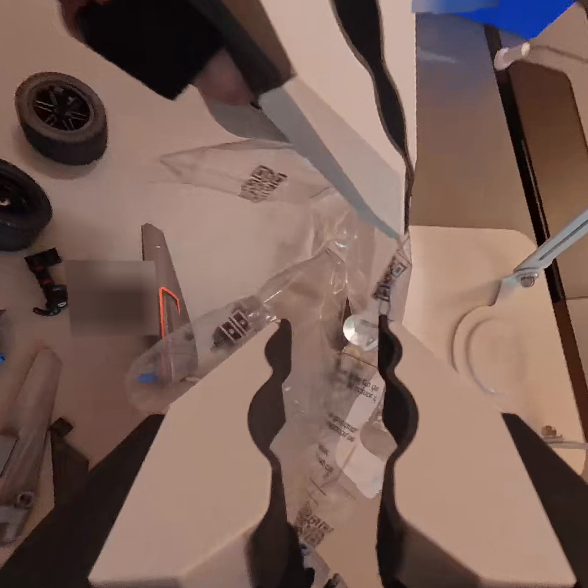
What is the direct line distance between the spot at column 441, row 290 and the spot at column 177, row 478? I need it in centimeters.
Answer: 31.1cm
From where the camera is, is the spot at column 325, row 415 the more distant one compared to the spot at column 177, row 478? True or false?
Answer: true
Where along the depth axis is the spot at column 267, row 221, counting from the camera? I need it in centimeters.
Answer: 32.3cm
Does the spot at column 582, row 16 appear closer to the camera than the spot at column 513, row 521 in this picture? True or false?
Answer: false
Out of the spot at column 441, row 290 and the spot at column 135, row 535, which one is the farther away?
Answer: the spot at column 441, row 290
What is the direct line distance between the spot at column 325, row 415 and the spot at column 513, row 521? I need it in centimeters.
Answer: 11.8cm
